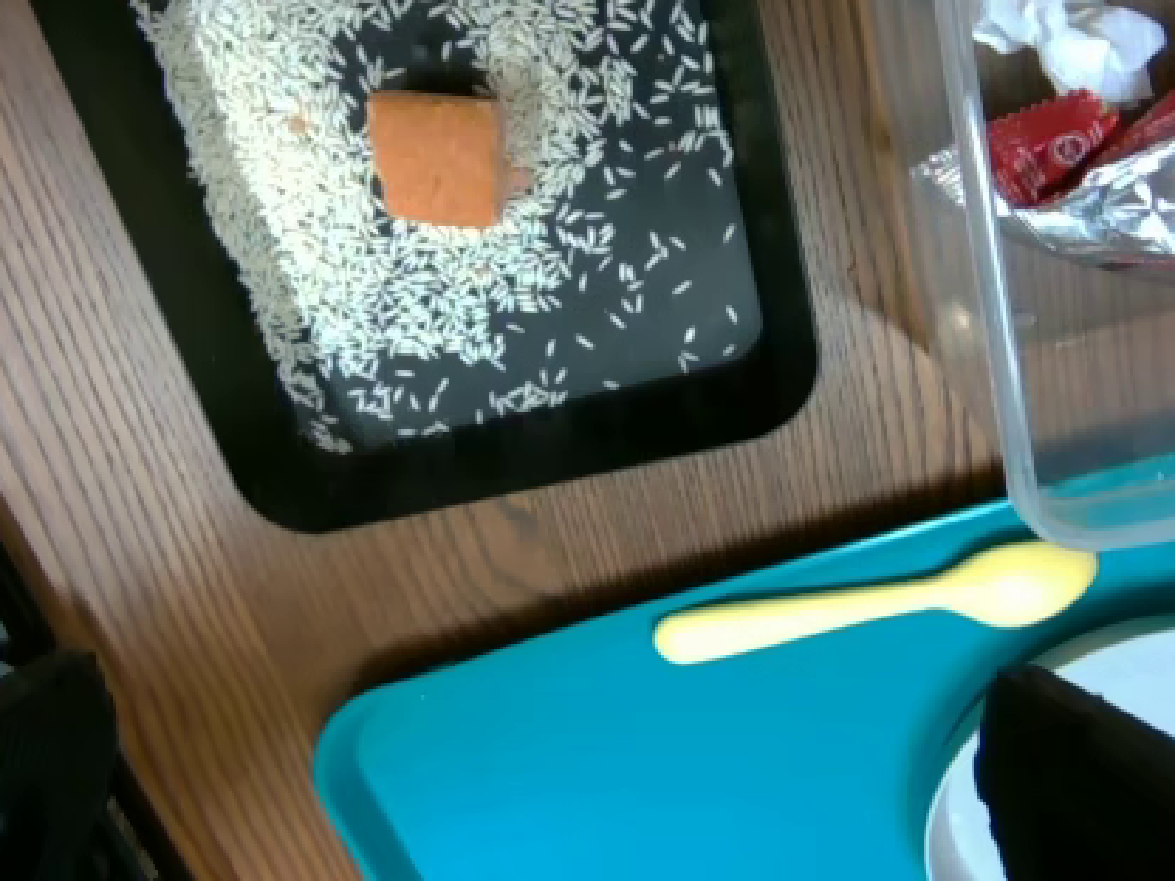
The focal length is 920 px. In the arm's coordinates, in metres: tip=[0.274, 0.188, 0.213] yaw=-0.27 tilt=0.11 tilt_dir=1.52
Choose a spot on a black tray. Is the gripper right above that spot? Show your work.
Black tray: at (314, 489)
Going straight down, the gripper lands at: (563, 252)
Offset right in the picture: about -0.084 m
Offset up in the picture: about -0.081 m
Picture right, in the arm's axes = (cos(yaw), sin(yaw)) = (cos(-0.27), sin(-0.27)) = (0.964, -0.267)
Picture up, in the arm's axes = (-sin(yaw), cos(yaw)) = (0.267, 0.964)
Move = offset right * picture right + offset up * picture up = -0.084 * (0.964, -0.267) + (-0.081) * (0.267, 0.964) = (-0.103, -0.056) m
Goal = tip + move = (0.274, 0.188) + (-0.103, -0.056) = (0.171, 0.132) m
Distance to move = sqrt((-0.103)^2 + (-0.056)^2) = 0.117 m
Lined up (within 0.02 m)? 0.117 >= 0.02, so no
